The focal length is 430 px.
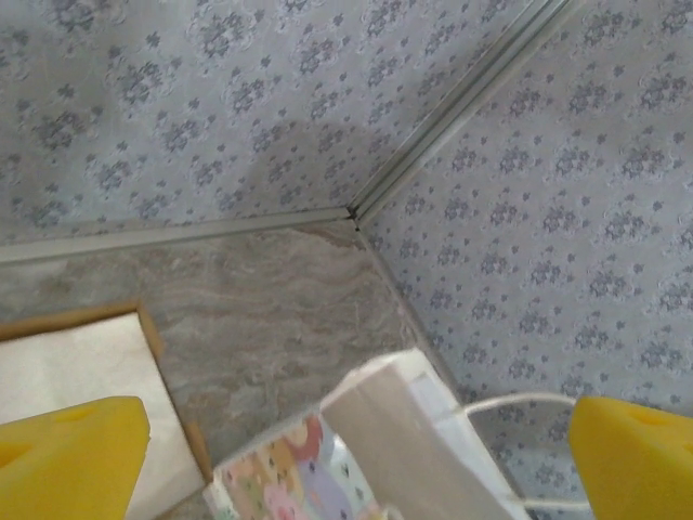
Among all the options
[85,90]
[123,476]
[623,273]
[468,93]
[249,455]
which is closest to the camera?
[123,476]

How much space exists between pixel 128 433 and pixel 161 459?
0.389 metres

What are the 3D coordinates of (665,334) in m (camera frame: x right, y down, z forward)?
(0.427, 0.100, 0.571)

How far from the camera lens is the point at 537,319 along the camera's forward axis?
689 mm

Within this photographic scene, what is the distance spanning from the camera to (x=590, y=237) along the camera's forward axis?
24.22 inches

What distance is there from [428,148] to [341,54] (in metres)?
0.310

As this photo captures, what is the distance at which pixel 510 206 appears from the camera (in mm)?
688

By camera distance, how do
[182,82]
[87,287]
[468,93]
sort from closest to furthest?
[182,82] < [87,287] < [468,93]

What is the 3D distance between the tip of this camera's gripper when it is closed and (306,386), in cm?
51.2

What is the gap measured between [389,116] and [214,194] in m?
0.290

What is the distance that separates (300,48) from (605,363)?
604 millimetres

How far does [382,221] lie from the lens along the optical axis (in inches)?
34.41

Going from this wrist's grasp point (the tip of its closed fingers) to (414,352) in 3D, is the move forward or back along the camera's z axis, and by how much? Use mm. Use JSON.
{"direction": "forward", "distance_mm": 251}

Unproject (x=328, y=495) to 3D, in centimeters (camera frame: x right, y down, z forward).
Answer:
(-1.5, 15.6, 28.0)

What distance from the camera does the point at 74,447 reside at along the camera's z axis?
7.1 cm

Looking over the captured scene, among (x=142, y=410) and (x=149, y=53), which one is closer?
(x=142, y=410)

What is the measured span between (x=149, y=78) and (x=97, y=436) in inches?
15.66

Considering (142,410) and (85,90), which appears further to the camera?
(85,90)

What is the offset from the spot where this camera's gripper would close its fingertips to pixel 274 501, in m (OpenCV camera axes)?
(-0.062, 0.155, 0.241)

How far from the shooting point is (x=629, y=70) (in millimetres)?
550

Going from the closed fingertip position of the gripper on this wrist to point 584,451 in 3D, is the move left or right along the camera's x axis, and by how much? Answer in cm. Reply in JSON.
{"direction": "right", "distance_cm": 4.7}

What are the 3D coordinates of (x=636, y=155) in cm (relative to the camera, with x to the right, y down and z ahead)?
(37.9, -14.0, 56.1)

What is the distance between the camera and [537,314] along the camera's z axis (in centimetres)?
68.8

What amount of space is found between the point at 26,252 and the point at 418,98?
0.559 metres

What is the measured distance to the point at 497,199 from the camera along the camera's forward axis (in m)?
0.702

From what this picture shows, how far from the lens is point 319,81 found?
1.674 ft

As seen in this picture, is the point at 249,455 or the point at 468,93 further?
the point at 468,93
